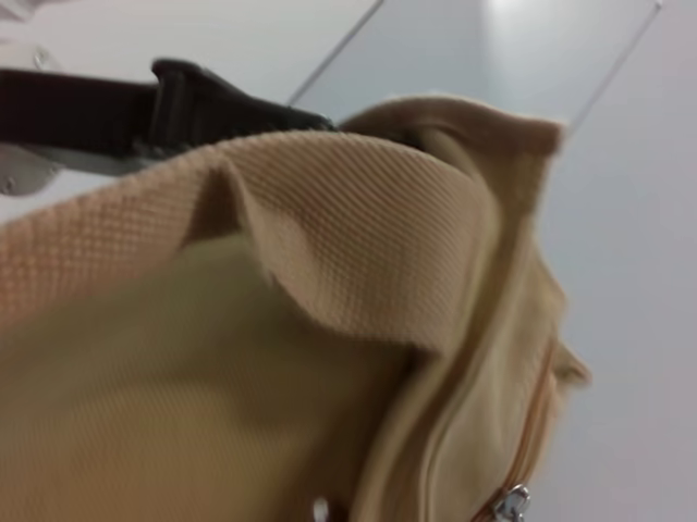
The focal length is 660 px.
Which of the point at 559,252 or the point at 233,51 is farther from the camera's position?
the point at 233,51

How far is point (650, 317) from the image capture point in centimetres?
51.8

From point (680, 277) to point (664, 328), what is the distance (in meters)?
0.048

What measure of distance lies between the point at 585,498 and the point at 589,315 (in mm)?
146

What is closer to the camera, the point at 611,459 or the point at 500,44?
the point at 611,459

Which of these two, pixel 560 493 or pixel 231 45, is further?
pixel 231 45

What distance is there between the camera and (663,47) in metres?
0.676

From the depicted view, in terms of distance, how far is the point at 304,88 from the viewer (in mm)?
850

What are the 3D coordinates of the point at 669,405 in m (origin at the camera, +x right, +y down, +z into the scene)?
(0.224, 0.102, 0.477)

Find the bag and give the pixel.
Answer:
[272,326]

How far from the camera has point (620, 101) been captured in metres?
0.656

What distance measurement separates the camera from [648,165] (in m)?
0.600

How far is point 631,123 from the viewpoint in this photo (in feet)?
2.087

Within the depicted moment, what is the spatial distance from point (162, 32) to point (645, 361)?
0.606 meters

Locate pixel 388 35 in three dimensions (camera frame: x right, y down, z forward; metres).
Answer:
(0.042, -0.293, 0.854)

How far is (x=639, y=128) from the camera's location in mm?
628

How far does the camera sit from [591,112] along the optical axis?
2.166ft

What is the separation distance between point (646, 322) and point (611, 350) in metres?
0.035
